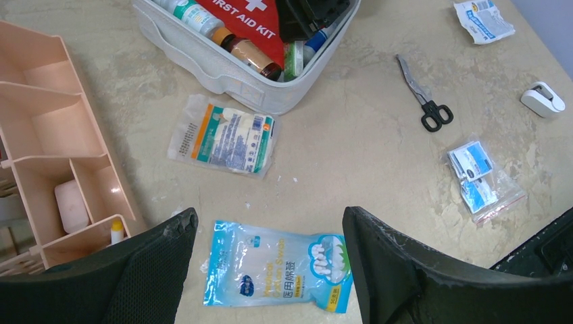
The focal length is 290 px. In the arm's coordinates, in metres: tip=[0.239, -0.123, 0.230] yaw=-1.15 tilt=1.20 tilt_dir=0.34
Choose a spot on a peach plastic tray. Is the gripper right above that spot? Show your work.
Peach plastic tray: at (40, 135)
Where the gripper would land: (248, 248)
Offset right in the picture: about -0.233 m
Offset up in the picture: about 0.111 m
Picture right, in the arm's axes = (cos(yaw), sin(yaw)) = (cos(-1.15), sin(-1.15)) = (0.408, -0.913)
Picture up, in the arm's axes = (-sin(yaw), cos(yaw)) = (0.913, 0.408)
Move = offset right * picture right + offset up * picture up = -0.233 * (0.408, -0.913) + 0.111 * (0.913, 0.408) = (0.006, 0.258) m
New position = tip + move = (0.239, -0.123) + (0.006, 0.258) = (0.245, 0.135) m
Length of the move = sqrt(0.006^2 + 0.258^2) = 0.258 m
Lined up (within 0.02 m)? 0.258 >= 0.02, so no
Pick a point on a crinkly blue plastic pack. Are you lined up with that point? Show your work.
Crinkly blue plastic pack: at (277, 273)
Where the gripper would land: (248, 248)
Offset right in the picture: about 0.034 m
Offset up in the picture: about -0.029 m
Picture right, in the arm's axes = (cos(yaw), sin(yaw)) = (cos(-1.15), sin(-1.15)) = (0.408, -0.913)
Picture up, in the arm's axes = (-sin(yaw), cos(yaw)) = (0.913, 0.408)
Move = offset right * picture right + offset up * picture up = 0.034 * (0.408, -0.913) + (-0.029) * (0.913, 0.408) = (-0.013, -0.043) m
New position = tip + move = (0.239, -0.123) + (-0.013, -0.043) = (0.226, -0.166) m
Length of the move = sqrt((-0.013)^2 + (-0.043)^2) = 0.045 m
Lined up (within 0.02 m)? 0.045 >= 0.02, so no
